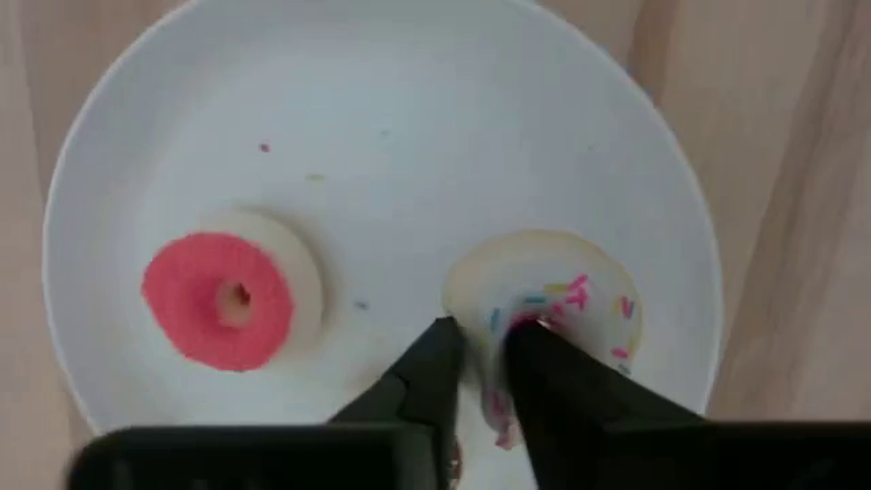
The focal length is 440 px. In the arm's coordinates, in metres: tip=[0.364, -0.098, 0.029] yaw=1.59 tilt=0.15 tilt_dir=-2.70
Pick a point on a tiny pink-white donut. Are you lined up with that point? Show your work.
Tiny pink-white donut: pixel (572, 291)
Spot straight below the gripper: (479, 326)
Gap right in the picture ~ 0.021 m
Gap up in the picture ~ 0.011 m
Picture right, in the arm's axes = (cos(yaw), sin(yaw)) = (cos(1.59), sin(1.59)) = (-0.019, 1.000)
Picture up, in the arm's axes = (-sin(yaw), cos(yaw)) = (-1.000, -0.019)
Move = gap right * picture right + gap up * picture up = 0.021 * (-0.019, 1.000) + 0.011 * (-1.000, -0.019) = (-0.011, 0.021) m
New position = tip + move = (0.364, -0.098) + (-0.011, 0.021) = (0.353, -0.077) m
Distance to move = sqrt((-0.011)**2 + 0.021**2) = 0.024 m
Lined up (within 0.02 m)? 0.024 >= 0.02, so no
